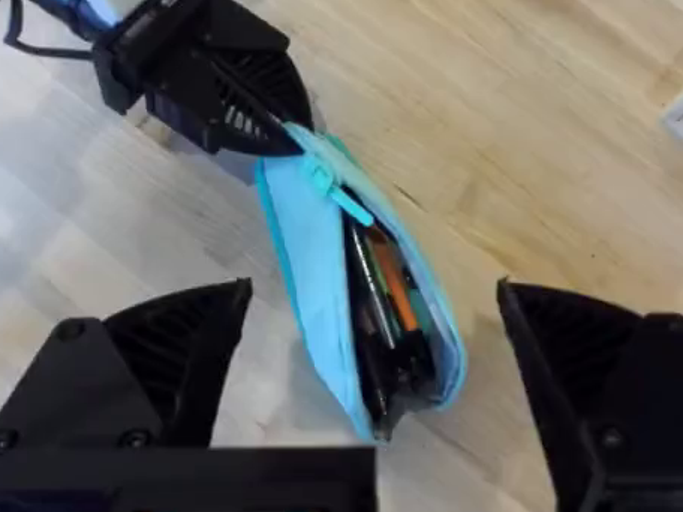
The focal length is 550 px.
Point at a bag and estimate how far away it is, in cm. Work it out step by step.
Location: (373, 313)
Opposite edges: (283, 157), (422, 407)
Size in pixels = √((422 − 283)² + (407 − 157)²) = 286 px
Real size ≈ 20.1 cm
Distance from the camera = focal length × real size ÷ size in pixels = 550 × 20.1 ÷ 286 = 38.7 cm
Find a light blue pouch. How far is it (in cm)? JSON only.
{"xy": [304, 183], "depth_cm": 36.8}
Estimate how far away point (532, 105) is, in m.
0.46
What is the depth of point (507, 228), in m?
0.44
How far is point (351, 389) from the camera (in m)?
0.34
